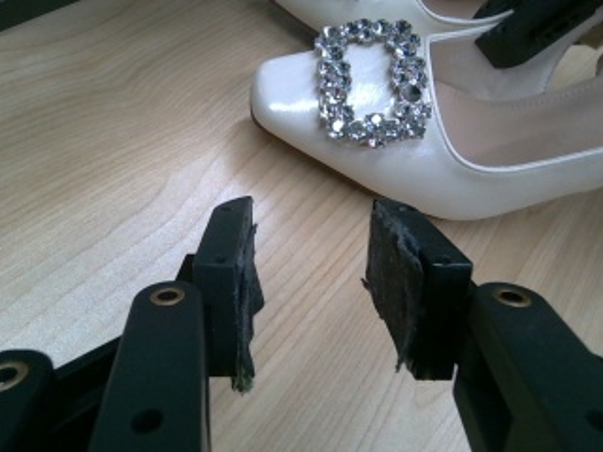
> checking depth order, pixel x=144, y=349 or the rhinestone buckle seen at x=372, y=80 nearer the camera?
Pixel x=144, y=349 is closer.
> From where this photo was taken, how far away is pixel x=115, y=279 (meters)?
Around 0.139 m.
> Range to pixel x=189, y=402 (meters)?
0.051 m from the camera.
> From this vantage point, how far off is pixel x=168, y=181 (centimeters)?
The depth is 16.1 cm.
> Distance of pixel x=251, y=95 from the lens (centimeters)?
Pixel x=251, y=95 sits about 17.5 cm away.
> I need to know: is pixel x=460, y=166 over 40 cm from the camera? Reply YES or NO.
NO
